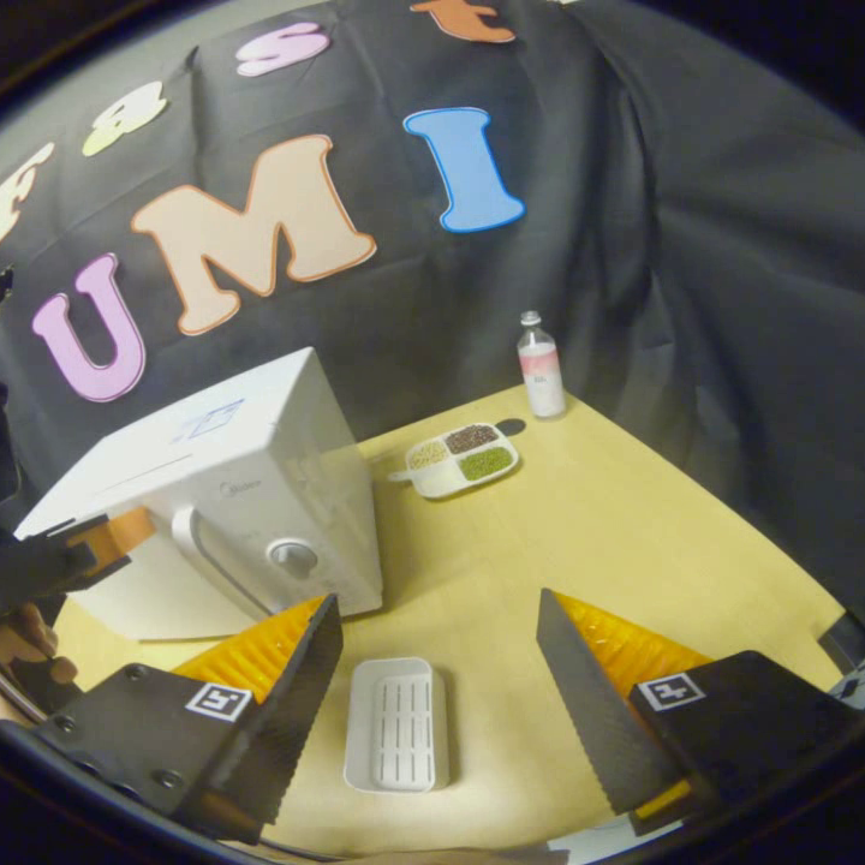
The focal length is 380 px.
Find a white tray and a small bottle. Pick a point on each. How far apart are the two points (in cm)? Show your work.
White tray: at (439, 478), depth ≈ 51.0 cm
Small bottle: at (535, 346), depth ≈ 50.3 cm
Gap in the image plane ≈ 24.5 cm
Depth gap = 51.0 − 50.3 = 0.7 cm
Distance = √(gap in the image plane² + depth gap²) = √(24.5² + 0.7²) = 24.5 cm
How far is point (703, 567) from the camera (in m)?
0.28
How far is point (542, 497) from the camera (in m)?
0.43
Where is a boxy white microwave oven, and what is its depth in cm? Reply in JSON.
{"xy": [242, 466], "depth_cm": 24.1}
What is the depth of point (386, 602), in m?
0.37
